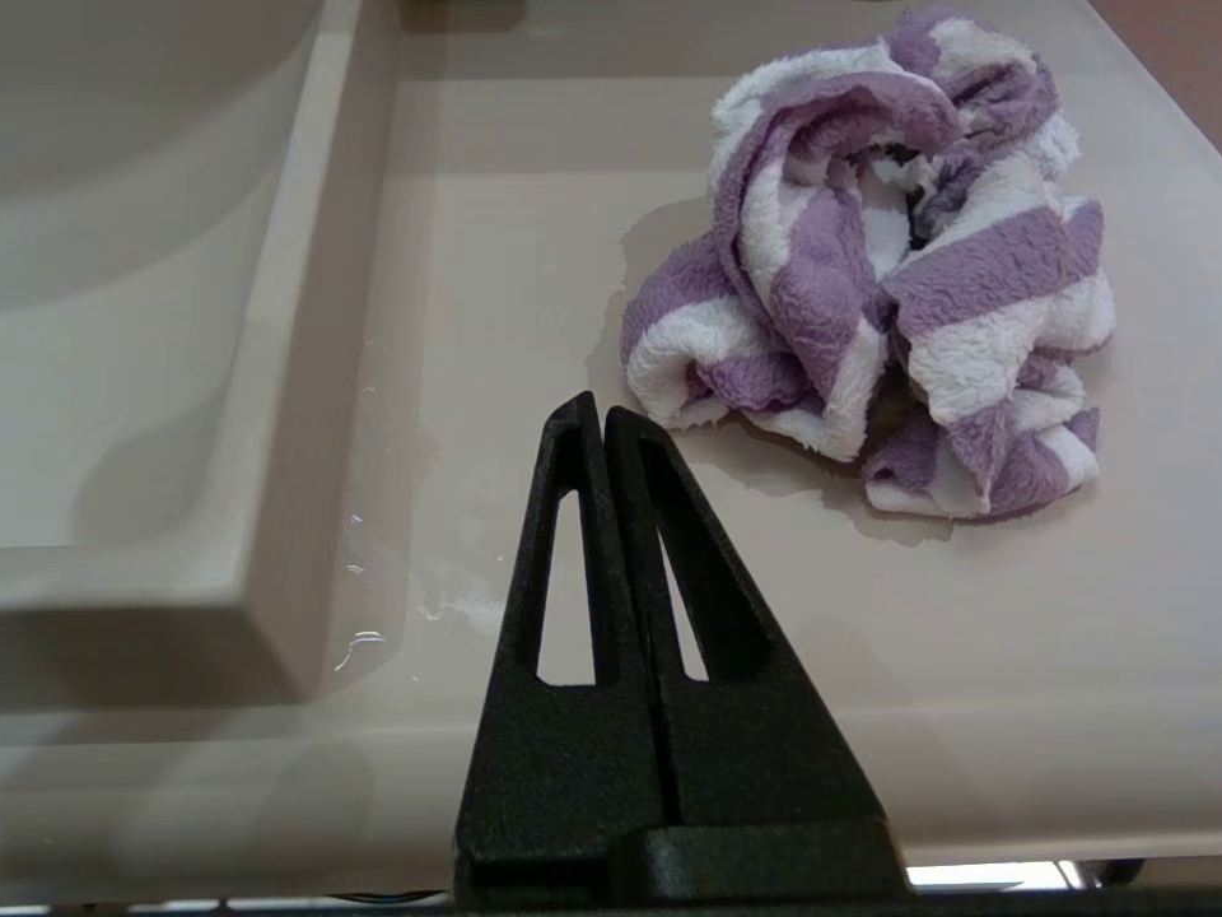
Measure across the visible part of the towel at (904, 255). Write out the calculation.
Actual size ≈ 13.6 cm
Opposite edges: (709, 182), (1110, 333)
Size in the image = √((1110 - 709)² + (333 - 182)²) = 428 px
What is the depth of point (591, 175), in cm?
34.4
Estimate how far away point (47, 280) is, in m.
0.380
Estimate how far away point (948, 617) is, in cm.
22.6
